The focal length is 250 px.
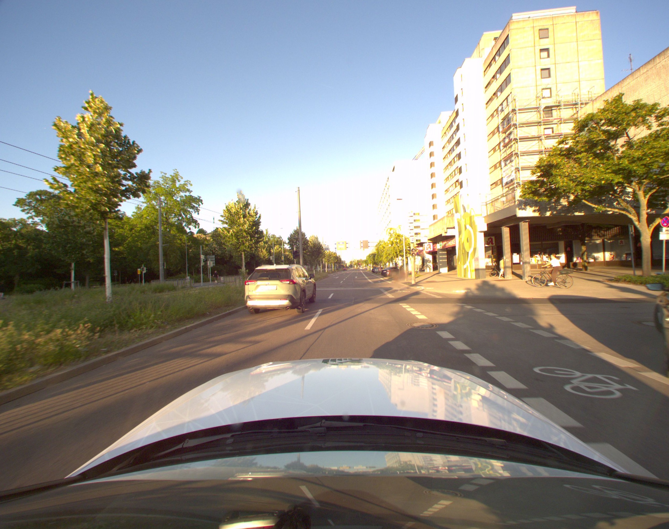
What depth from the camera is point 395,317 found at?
282 inches

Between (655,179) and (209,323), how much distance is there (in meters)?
20.3

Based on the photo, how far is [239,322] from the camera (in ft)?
23.6

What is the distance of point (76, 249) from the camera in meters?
17.4

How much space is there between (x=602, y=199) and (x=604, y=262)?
52.0 feet

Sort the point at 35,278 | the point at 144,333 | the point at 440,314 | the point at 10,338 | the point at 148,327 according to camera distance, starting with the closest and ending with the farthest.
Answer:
the point at 10,338 < the point at 144,333 < the point at 148,327 < the point at 440,314 < the point at 35,278

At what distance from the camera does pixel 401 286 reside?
66.0ft

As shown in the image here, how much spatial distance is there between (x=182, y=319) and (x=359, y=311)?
5306 mm

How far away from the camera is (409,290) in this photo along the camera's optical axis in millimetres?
16277

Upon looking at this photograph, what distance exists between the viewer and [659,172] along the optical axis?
12.2 metres

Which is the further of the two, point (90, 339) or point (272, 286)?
point (272, 286)

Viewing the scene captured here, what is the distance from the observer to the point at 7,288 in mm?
28109

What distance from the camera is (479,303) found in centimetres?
956

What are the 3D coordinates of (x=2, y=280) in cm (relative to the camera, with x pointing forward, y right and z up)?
(3369, -4533, -237)

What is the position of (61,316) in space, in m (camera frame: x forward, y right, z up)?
(5.48, -6.09, -1.15)

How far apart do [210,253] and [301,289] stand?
2094 inches

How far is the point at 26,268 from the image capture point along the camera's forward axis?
33.1 m

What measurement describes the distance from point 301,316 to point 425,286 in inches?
536

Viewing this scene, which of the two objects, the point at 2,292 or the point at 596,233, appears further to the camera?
the point at 2,292

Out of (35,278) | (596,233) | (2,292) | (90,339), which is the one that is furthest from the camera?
(35,278)

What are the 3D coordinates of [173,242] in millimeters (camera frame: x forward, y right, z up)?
(42227, -27961, 3420)

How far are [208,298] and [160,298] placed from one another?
1.88 meters

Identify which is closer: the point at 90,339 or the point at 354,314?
the point at 90,339
